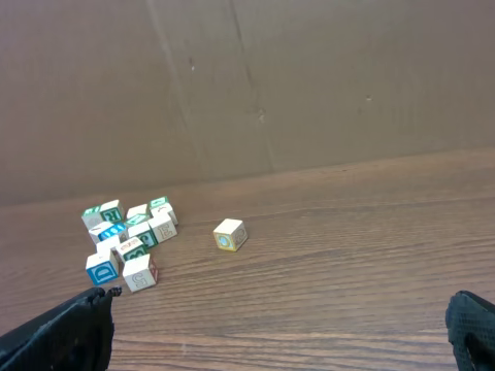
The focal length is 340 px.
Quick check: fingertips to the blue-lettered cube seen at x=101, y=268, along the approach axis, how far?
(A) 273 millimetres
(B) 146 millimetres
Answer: A
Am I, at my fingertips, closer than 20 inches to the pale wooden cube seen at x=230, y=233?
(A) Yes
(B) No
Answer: A
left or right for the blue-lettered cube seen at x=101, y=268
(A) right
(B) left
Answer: B
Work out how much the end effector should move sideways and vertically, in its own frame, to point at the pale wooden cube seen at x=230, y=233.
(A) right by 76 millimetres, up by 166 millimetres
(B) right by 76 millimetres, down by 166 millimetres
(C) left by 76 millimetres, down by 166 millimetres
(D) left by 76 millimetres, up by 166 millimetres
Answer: C
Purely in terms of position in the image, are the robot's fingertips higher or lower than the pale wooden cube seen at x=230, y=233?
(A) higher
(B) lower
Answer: B
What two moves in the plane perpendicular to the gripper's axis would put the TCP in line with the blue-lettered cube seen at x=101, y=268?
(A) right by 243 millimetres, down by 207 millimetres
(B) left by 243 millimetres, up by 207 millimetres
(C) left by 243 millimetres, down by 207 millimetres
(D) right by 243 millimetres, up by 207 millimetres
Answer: C
